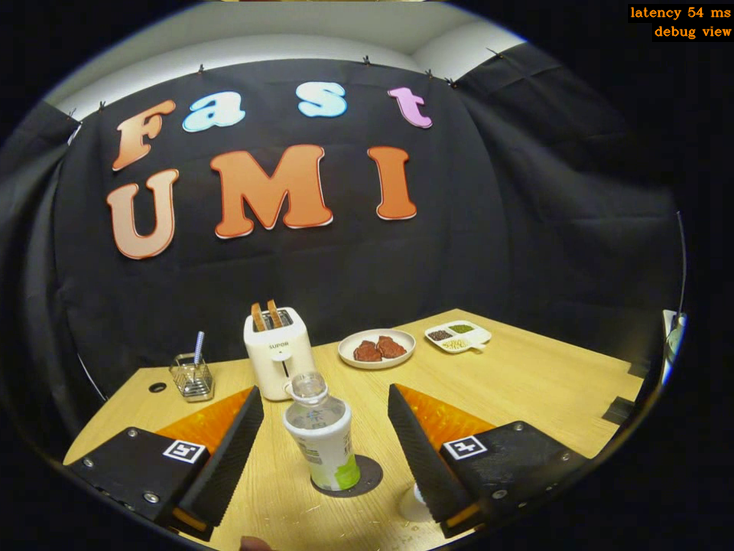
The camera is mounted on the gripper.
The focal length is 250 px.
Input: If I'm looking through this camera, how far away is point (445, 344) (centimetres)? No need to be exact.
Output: 53 cm.
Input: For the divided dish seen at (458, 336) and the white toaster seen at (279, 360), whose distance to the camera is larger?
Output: The divided dish.
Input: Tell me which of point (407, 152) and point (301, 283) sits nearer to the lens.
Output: Point (301, 283).
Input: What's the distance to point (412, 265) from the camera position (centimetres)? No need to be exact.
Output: 81 cm.
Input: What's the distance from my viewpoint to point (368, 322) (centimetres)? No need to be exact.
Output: 75 cm.
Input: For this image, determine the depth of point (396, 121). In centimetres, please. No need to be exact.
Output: 79 cm.
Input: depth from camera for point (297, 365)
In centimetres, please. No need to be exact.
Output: 37 cm.
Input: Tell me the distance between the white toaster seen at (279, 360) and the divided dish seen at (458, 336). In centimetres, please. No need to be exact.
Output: 42 cm.
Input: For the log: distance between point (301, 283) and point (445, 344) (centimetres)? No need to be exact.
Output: 41 cm.
